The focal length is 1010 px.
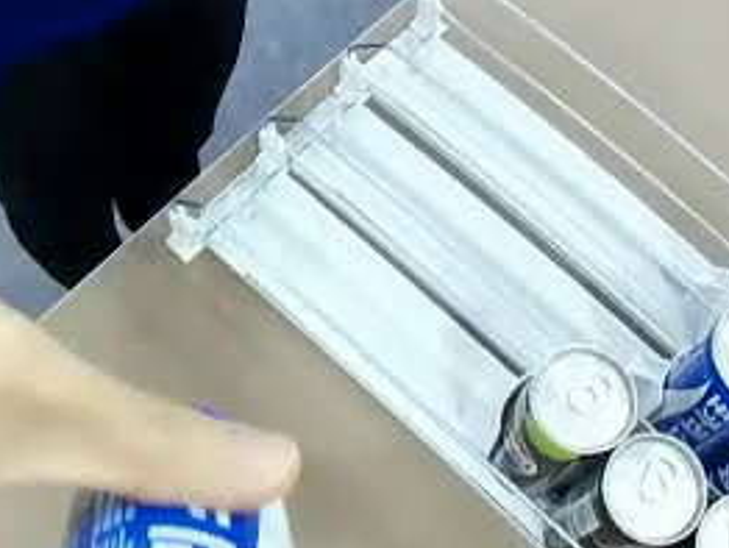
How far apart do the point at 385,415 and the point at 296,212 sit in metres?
0.137

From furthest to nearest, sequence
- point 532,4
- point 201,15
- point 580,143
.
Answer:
point 201,15, point 532,4, point 580,143

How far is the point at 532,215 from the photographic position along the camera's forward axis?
2.049ft

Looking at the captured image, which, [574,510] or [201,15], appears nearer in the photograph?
[574,510]

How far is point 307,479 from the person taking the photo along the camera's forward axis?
55.7 cm

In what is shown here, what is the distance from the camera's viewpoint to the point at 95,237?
1019mm

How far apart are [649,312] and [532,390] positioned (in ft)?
0.579

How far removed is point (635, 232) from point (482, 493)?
0.197 metres

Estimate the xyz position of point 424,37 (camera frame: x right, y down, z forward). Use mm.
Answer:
(44, -160, 668)

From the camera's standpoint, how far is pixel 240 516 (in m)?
0.204

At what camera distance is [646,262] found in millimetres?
618

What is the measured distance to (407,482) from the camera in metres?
0.561

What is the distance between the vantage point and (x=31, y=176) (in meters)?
0.849

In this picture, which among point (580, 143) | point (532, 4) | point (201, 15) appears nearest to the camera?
point (580, 143)

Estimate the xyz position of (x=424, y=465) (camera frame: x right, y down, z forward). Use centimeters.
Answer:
(3.6, 10.8, 56.6)

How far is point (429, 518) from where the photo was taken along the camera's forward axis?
1.816ft

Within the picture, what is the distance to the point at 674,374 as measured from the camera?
0.507m

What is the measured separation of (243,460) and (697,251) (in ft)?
1.603

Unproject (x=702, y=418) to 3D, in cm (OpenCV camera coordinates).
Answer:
(17.2, 6.8, 48.4)

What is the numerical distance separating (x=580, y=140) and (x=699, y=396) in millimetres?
232

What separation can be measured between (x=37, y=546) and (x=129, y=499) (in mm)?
371

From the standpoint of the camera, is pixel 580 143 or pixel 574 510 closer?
pixel 574 510
